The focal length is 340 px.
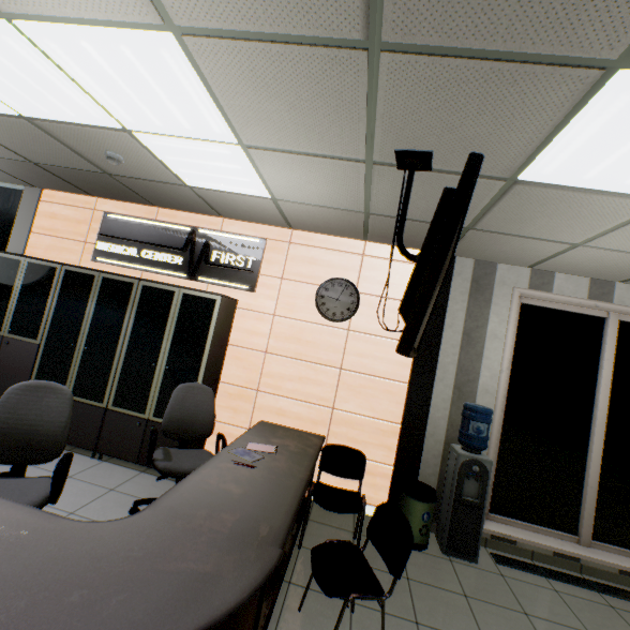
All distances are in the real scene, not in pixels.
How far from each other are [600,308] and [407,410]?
258cm

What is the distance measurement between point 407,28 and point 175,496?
281 centimetres

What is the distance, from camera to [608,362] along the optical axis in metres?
4.09

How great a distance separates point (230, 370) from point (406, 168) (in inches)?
131

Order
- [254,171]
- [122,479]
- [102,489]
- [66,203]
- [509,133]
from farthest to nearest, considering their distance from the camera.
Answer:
[66,203] > [122,479] > [102,489] > [254,171] > [509,133]

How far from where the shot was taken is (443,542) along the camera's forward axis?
3.66 meters

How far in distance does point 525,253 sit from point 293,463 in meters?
3.25

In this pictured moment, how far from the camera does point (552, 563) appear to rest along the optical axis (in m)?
3.88

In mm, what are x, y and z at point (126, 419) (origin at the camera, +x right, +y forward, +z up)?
(-2219, 4109, -1226)

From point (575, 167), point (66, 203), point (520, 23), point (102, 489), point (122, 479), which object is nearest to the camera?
point (520, 23)

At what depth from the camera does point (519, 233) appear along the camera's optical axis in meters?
3.20

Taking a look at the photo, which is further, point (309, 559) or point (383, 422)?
point (383, 422)

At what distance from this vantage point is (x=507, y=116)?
1764 mm

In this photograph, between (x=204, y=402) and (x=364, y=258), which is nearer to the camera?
(x=204, y=402)

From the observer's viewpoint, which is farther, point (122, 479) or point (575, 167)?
point (122, 479)

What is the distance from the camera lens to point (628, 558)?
153 inches

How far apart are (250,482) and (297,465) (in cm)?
62

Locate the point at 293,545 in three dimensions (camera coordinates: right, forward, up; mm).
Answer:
(-199, 3206, -2103)

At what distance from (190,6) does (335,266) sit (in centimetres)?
319

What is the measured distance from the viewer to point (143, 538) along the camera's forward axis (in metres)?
1.79

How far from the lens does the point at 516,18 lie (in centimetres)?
126

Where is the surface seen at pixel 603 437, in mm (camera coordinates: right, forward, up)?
(3378, 4034, -1426)

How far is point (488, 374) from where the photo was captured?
4144 mm
